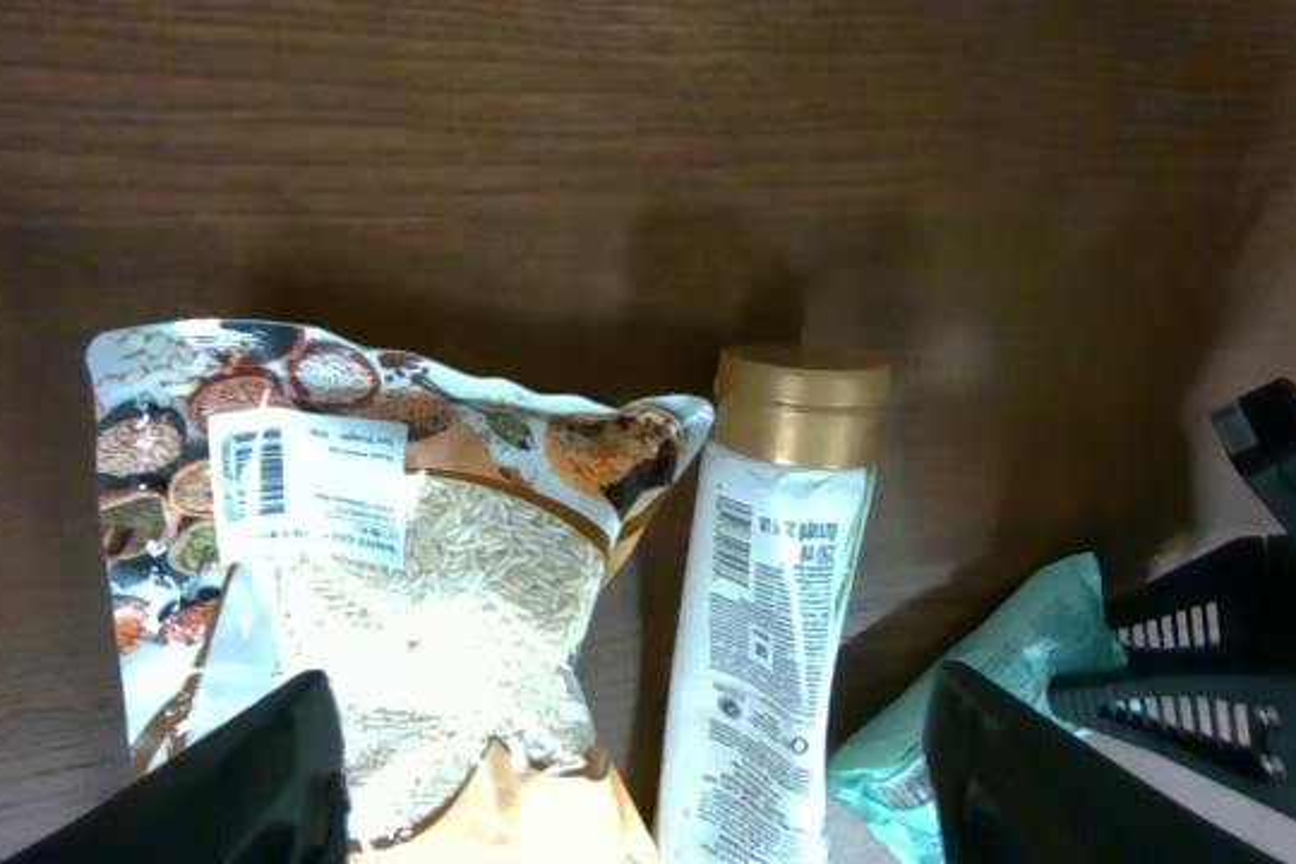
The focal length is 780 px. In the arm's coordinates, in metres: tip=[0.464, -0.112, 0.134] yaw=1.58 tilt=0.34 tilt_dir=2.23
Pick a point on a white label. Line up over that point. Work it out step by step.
White label: at (308, 469)
Going straight down, the gripper lands at: (515, 457)
Error right in the image ≈ -0.051 m
Error up in the image ≈ -0.002 m
Image right, in the arm's axes = (cos(yaw), sin(yaw)) = (cos(1.58), sin(1.58)) = (-0.009, 1.000)
Image up, in the arm's axes = (-sin(yaw), cos(yaw)) = (-1.000, -0.009)
Move = error right × image right + error up × image up = -0.051 × (-0.009, 1.000) + (-0.002) × (-1.000, -0.009) = (0.002, -0.051) m
New position = tip + move = (0.464, -0.112) + (0.002, -0.051) = (0.466, -0.163) m
Length of the move = √(0.002² + (-0.051)²) = 0.051 m
Lined up before moving (within 0.02 m)? 0.051 ≥ 0.02, so no
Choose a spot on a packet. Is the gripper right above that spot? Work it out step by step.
Packet: at (378, 512)
Going straight down, the gripper lands at: (515, 457)
Error right in the image ≈ -0.035 m
Error up in the image ≈ -0.014 m
Image right, in the arm's axes = (cos(yaw), sin(yaw)) = (cos(1.58), sin(1.58)) = (-0.009, 1.000)
Image up, in the arm's axes = (-sin(yaw), cos(yaw)) = (-1.000, -0.009)
Move = error right × image right + error up × image up = -0.035 × (-0.009, 1.000) + (-0.014) × (-1.000, -0.009) = (0.014, -0.035) m
New position = tip + move = (0.464, -0.112) + (0.014, -0.035) = (0.478, -0.147) m
Length of the move = √(0.014² + (-0.035)²) = 0.038 m
Lined up (within 0.02 m)? 0.038 ≥ 0.02, so no
